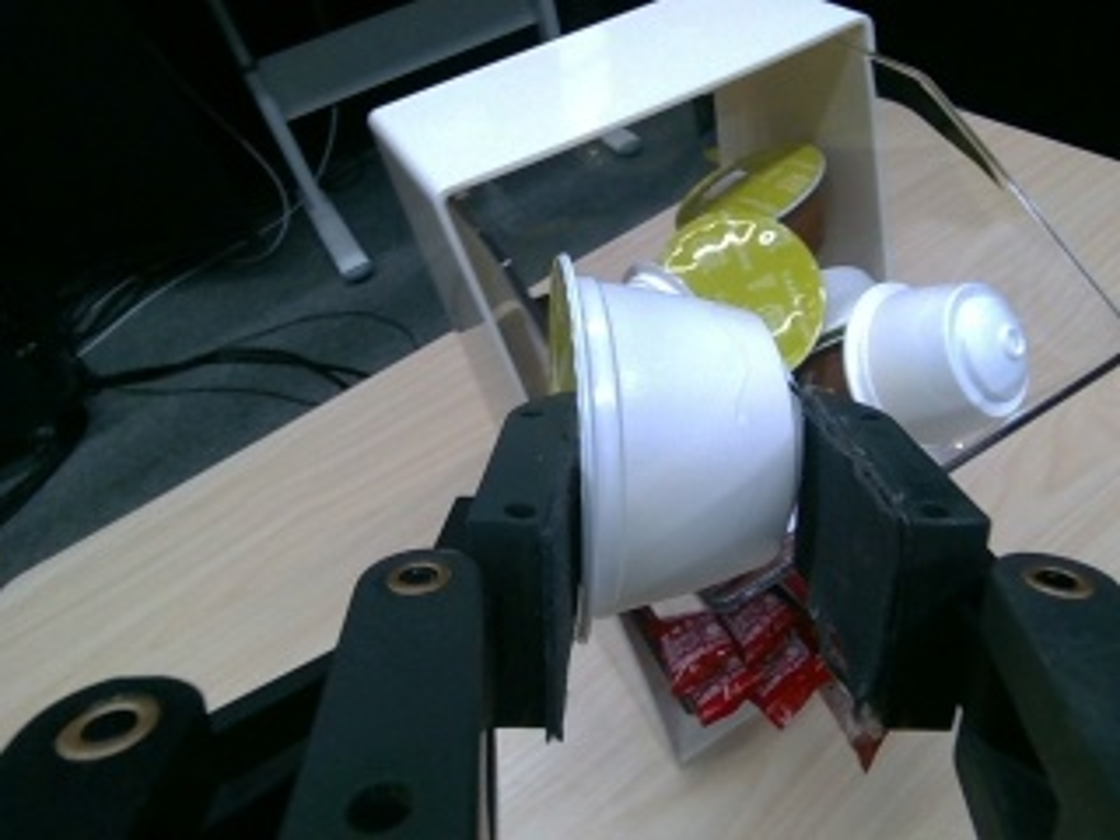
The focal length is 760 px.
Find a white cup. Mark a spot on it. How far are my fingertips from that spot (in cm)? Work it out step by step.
Where the fingertips would meet: at (695, 470), depth ≈ 11.4 cm
White cup: at (936, 337), depth ≈ 19.7 cm
Forward = object depth − fingertip depth = 19.7 − 11.4 = 8.3 cm
Right of the fingertips ≈ 7.0 cm
Down from the fingertips ≈ -2.9 cm
Distance = √(forward² + right² + down²) = √(8.3² + 7.0² + (-2.9)²) = 11.2 cm
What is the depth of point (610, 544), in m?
0.093
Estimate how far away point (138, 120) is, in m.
1.658
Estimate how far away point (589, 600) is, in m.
0.097
